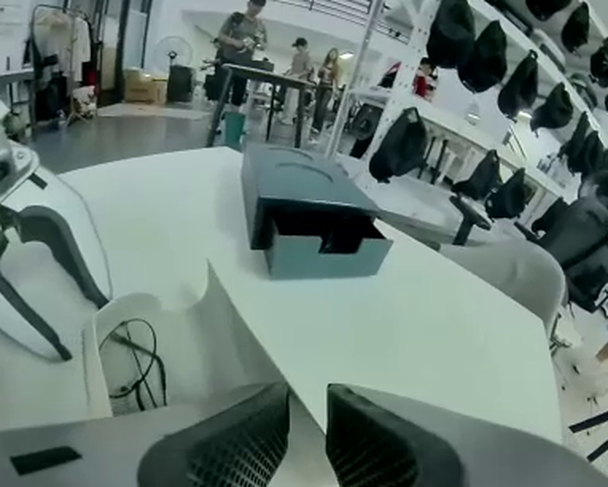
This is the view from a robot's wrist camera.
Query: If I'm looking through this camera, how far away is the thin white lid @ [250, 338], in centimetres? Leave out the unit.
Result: 18.7
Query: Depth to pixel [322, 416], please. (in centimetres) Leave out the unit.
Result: 14.5
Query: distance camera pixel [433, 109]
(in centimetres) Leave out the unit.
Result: 72.2
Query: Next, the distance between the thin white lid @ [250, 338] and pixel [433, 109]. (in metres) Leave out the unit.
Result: 0.905
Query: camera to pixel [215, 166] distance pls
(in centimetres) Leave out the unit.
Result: 48.5
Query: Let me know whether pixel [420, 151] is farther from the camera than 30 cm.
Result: Yes
